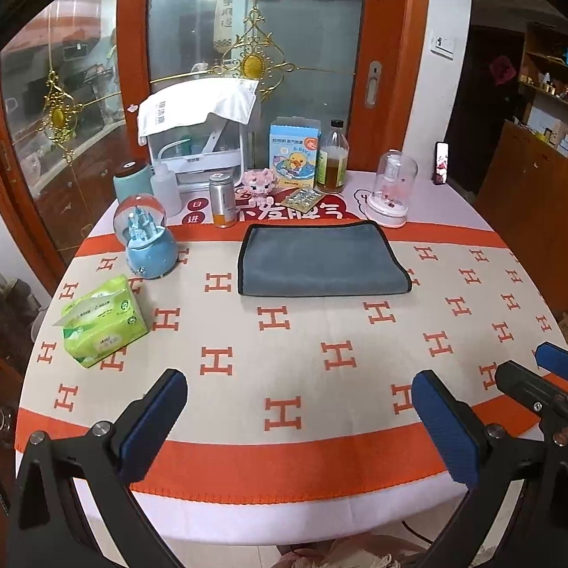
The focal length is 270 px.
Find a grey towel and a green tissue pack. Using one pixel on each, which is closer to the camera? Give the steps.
Grey towel: at (289, 261), depth: about 47.9 cm
Green tissue pack: at (105, 320), depth: about 31.8 cm
Compare the depths: 31.8 < 47.9
Answer: green tissue pack
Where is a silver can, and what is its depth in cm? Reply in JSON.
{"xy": [221, 186], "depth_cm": 48.9}
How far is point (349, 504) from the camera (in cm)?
24.5
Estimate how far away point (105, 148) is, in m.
1.405
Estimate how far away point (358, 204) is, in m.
0.656
